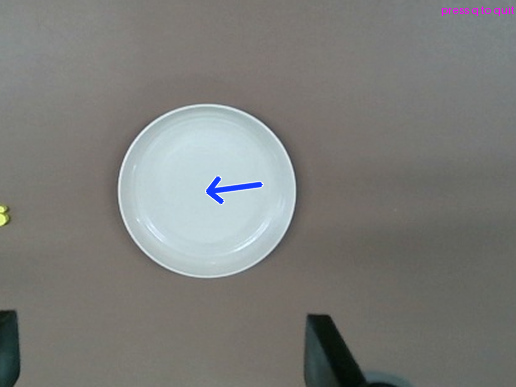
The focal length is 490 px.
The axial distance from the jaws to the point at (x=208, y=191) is 39.5 cm.
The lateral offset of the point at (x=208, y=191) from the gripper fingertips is 2.6 cm right.
